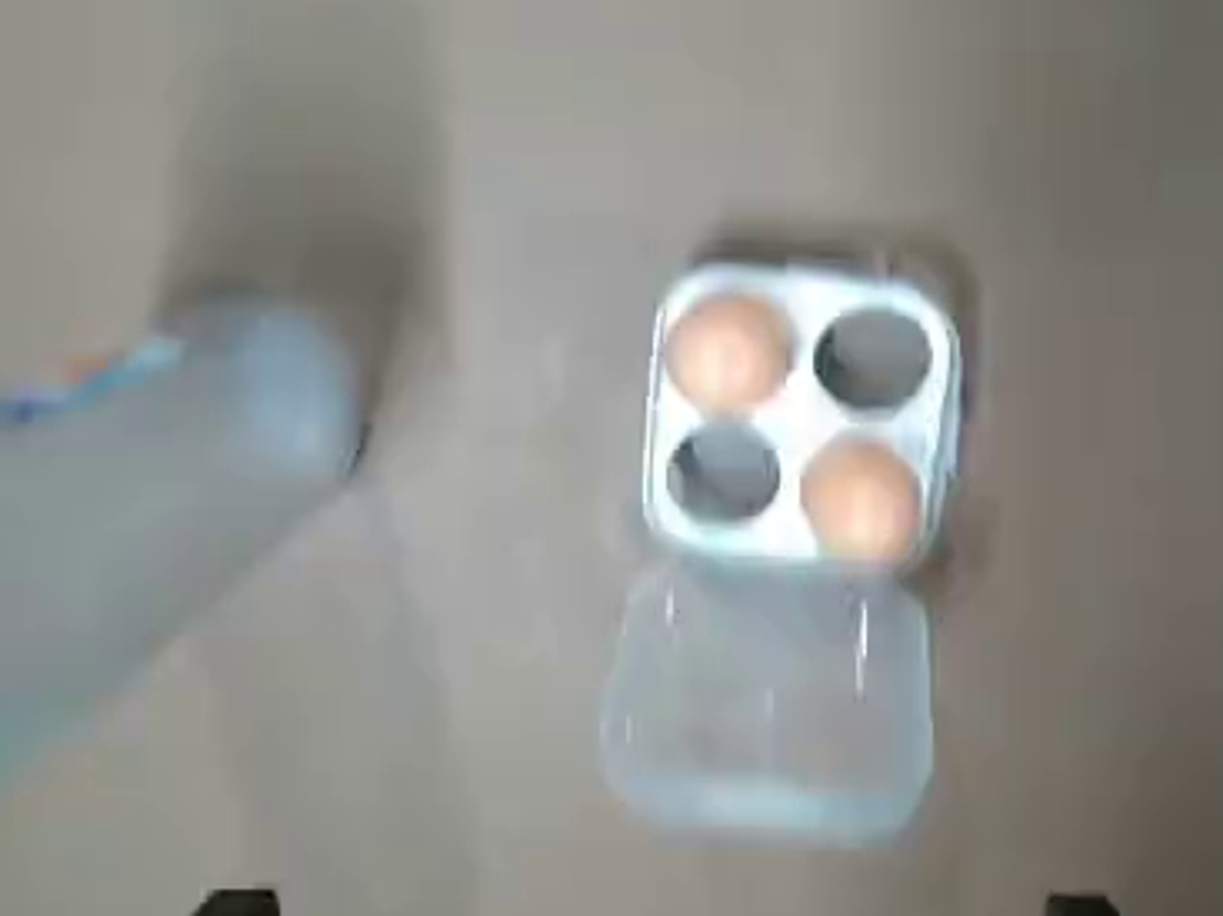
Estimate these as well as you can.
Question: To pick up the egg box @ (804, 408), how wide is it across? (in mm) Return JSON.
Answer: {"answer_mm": 108}

